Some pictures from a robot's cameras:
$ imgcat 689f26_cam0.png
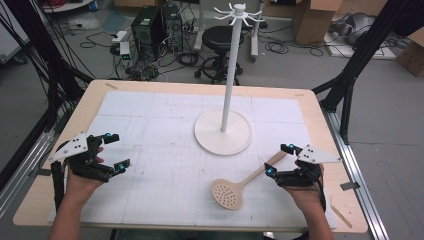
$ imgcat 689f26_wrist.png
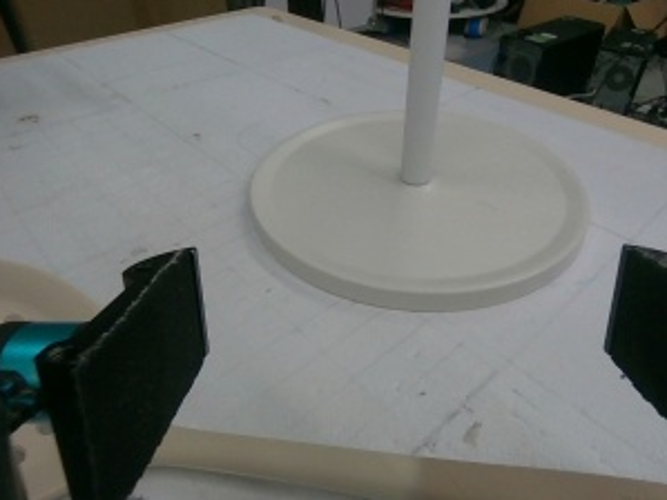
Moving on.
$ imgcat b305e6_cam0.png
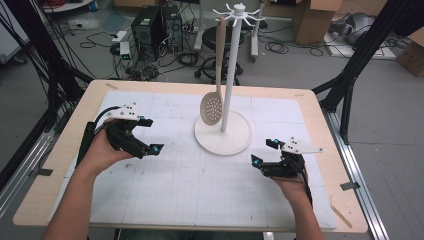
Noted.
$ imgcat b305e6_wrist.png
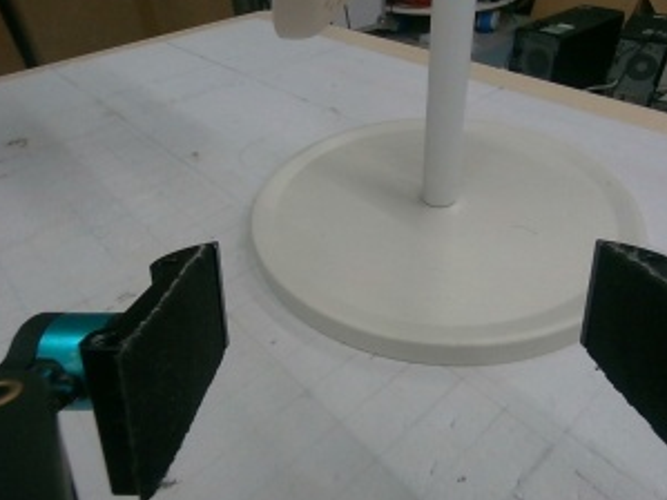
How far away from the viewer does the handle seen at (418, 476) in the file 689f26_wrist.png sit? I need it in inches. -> 6.0 inches.
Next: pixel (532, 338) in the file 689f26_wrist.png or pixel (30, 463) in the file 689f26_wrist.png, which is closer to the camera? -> Pixel (30, 463) in the file 689f26_wrist.png.
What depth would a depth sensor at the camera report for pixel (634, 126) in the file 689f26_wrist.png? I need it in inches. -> 15.0 inches.
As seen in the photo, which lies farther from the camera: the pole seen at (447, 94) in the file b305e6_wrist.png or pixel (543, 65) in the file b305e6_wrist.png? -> Pixel (543, 65) in the file b305e6_wrist.png.
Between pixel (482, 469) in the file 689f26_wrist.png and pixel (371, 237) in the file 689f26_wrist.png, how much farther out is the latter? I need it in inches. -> 4.0 inches.
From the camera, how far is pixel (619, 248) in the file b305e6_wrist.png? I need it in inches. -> 3.6 inches.
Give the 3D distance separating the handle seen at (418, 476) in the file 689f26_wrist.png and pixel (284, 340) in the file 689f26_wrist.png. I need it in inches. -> 3.4 inches.
